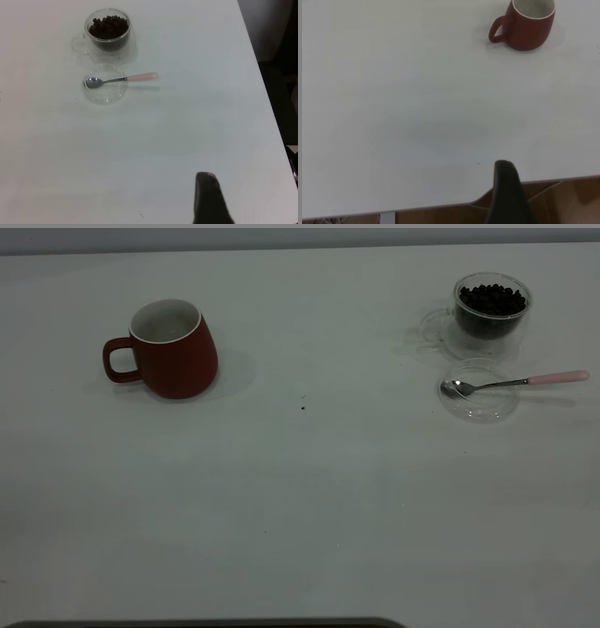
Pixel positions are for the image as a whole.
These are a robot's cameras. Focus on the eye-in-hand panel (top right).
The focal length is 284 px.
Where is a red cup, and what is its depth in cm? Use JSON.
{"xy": [526, 24], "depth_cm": 50.4}
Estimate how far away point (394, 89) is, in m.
0.546
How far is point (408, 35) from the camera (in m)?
0.603
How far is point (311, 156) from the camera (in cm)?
48.9
